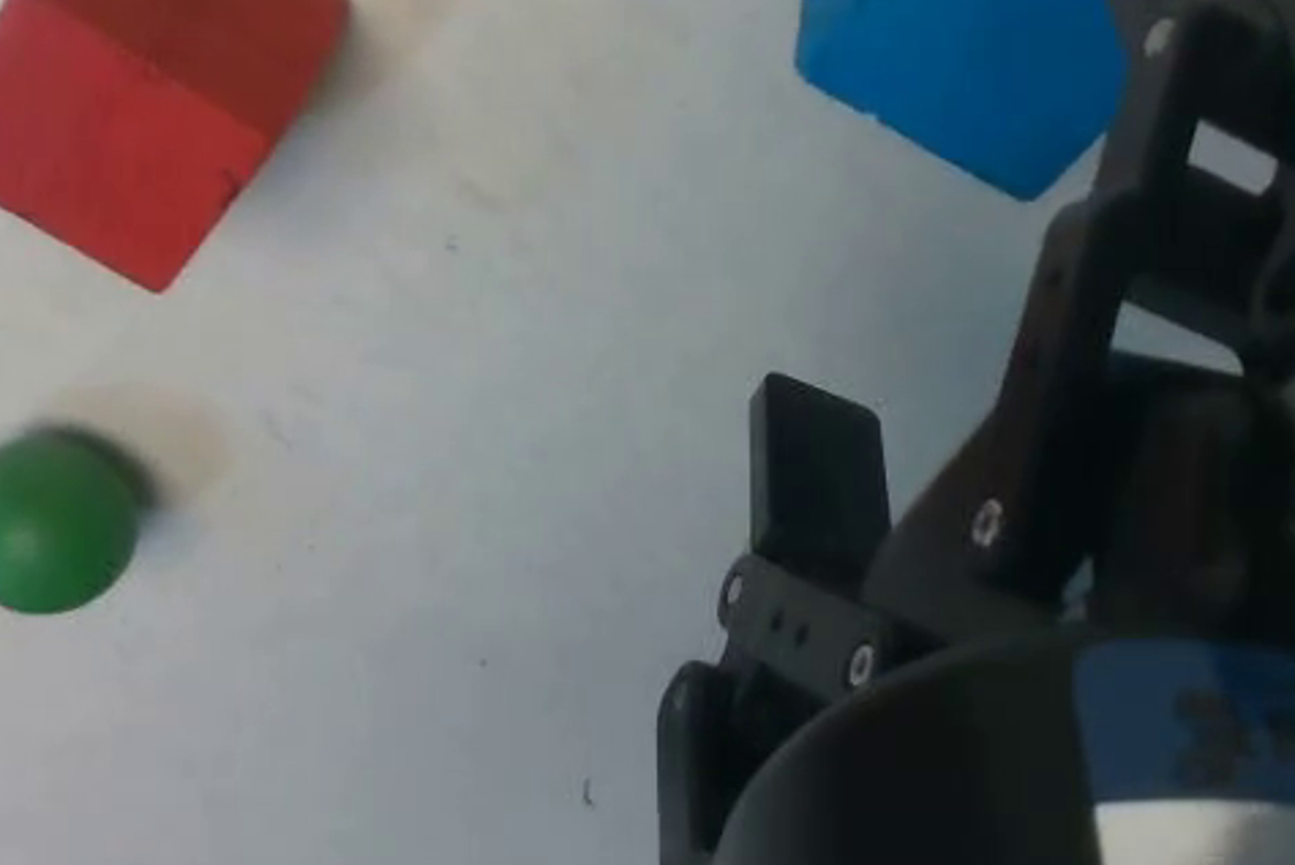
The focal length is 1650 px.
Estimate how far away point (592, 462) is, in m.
0.418
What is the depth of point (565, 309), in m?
0.381
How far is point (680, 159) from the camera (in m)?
0.349
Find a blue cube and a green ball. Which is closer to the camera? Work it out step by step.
Blue cube: at (958, 20), depth ≈ 26.4 cm
Green ball: at (47, 511), depth ≈ 39.8 cm
Compare the depths: 26.4 < 39.8
Closer to the camera: blue cube
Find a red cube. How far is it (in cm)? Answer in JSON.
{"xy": [156, 47], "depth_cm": 28.6}
